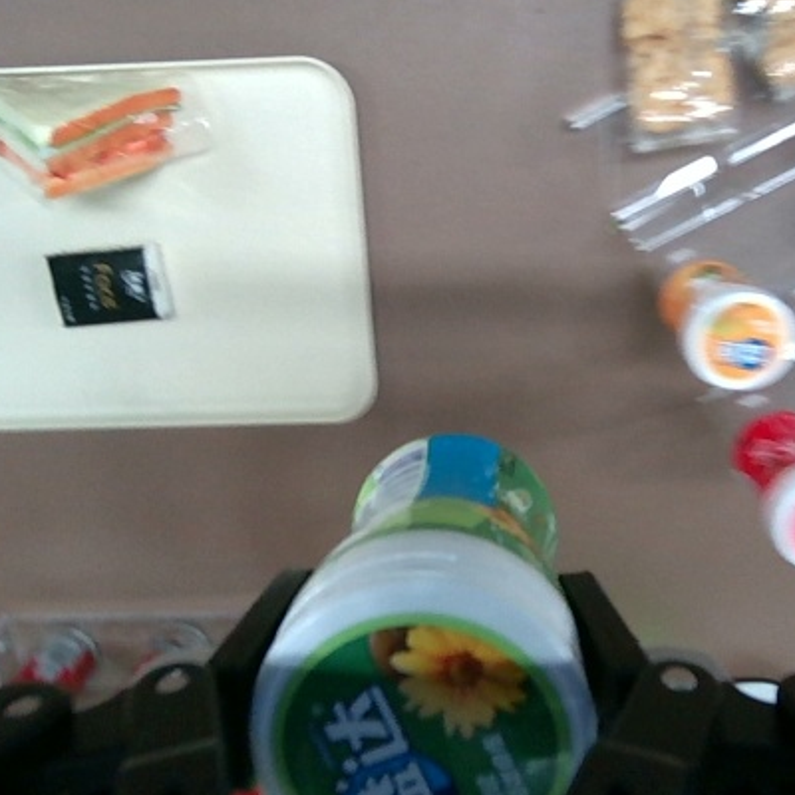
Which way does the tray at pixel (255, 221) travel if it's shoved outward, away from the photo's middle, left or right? Left
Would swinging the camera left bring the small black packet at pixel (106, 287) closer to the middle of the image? Yes
